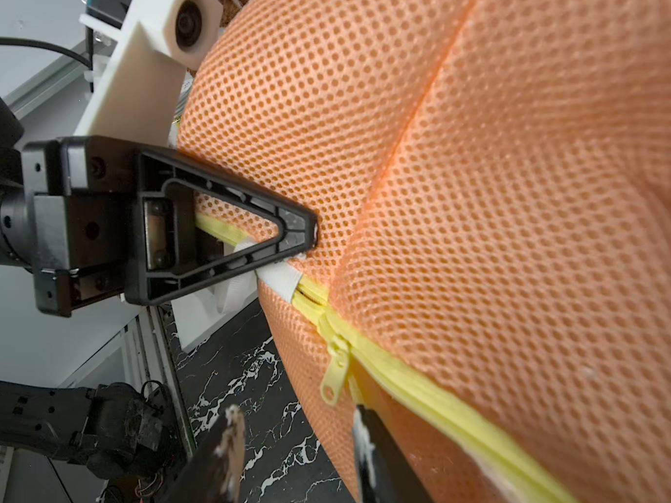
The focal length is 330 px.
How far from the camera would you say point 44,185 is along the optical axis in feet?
0.382

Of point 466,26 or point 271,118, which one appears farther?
point 271,118

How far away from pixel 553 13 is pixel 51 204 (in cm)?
17.0

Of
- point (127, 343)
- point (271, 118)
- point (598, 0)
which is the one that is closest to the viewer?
point (598, 0)

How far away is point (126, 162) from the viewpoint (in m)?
0.133

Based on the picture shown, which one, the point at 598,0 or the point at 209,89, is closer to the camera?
the point at 598,0

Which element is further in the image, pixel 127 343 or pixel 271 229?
pixel 127 343

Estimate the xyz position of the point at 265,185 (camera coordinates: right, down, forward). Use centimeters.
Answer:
(-3.1, -2.6, 13.7)

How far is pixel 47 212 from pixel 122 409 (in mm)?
375

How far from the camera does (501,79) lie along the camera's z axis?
9.0cm

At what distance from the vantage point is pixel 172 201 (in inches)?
5.53

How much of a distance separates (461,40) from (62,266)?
0.520 feet

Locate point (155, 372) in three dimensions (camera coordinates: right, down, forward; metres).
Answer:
(-0.334, 0.209, 0.579)

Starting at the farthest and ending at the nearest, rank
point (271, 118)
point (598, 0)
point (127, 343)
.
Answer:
point (127, 343), point (271, 118), point (598, 0)

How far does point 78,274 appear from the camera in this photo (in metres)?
0.127

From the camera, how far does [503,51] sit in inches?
3.47

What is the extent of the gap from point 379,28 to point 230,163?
0.075 m

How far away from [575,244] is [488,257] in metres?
0.019

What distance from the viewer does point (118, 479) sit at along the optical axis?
0.460m

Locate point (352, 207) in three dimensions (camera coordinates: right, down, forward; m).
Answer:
(0.006, -0.016, 0.125)

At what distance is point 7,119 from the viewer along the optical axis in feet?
0.495

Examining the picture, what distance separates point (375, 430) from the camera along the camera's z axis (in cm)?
8.1

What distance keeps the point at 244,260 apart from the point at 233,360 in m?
0.448
